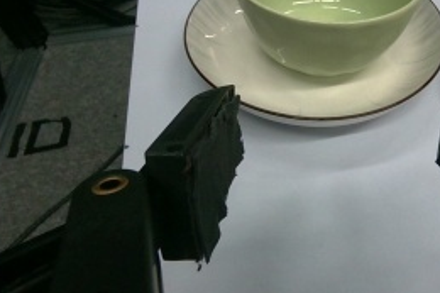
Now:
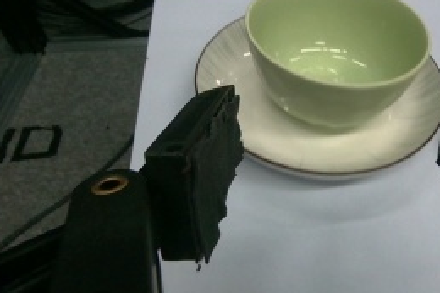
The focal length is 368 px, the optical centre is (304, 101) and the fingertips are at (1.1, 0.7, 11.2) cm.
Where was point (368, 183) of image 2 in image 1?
[369, 129]
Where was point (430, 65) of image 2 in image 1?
[429, 6]
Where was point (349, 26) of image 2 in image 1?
out of view
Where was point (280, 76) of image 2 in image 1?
[269, 21]
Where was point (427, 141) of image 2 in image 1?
[429, 81]
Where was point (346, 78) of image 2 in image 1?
[339, 20]
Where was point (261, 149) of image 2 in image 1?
[259, 103]
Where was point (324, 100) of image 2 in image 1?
[318, 45]
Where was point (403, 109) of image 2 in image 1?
[403, 54]
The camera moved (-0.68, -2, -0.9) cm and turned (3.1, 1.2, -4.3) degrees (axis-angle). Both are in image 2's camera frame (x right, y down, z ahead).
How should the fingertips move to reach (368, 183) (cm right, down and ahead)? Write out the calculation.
Same point in image 1: (369, 129)
Lens distortion: small
Without the rotation = (369, 129) rotated by (-3.1, -1.2, 4.3) degrees = (358, 154)
Parallax in y = 154 − 183 = -29 px
Pixels from centre = 154 − 101 = 53 px
Depth = (focal length × move down − pixels from centre × move ahead) / parallax = (368 × (-2) − 53 × (-0.9)) / (-29) = (-736 − (-47.7)) / (-29) = -688.3 / (-29) = 23.7 cm
Right of the camera = (x − centre x) × depth / focal length = (368 − 304) × 23.7 / 368 = 4.1 cm
Down from the camera = (y − centre y) × depth / focal length = (183 − 101) × 23.7 / 368 = 5.3 cm
Offset = (right, down, depth) − fingertips = (4.1, 5.3, 23.7) − (1.1, 0.7, 11.2) = (3.0, 4.6, 12.5) cm
Between the fingers? no
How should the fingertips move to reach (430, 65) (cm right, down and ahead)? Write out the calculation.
Same point in image 1: (429, 6)
Lens distortion: small
Without the rotation = (429, 6) rotated by (-3.1, -1.2, 4.3) degrees = (425, 37)
Parallax in y = 37 − 65 = -28 px
Pixels from centre = 37 − 101 = -64 px
Depth = (focal length × move down − pixels from centre × move ahead) / parallax = (368 × (-2) − (-64) × (-0.9)) / (-28) = (-736 − 57.6) / (-28) = -793.6 / (-28) = 28.3 cm
Right of the camera = (x − centre x) × depth / focal length = (430 − 304) × 28.3 / 368 = 9.7 cm
Down from the camera = (y − centre y) × depth / focal length = (65 − 101) × 28.3 / 368 = -2.8 cm
Offset = (right, down, depth) − fingertips = (9.7, -2.8, 28.3) − (1.1, 0.7, 11.2) = (8.6, -3.5, 17.1) cm
Between the fingers? no
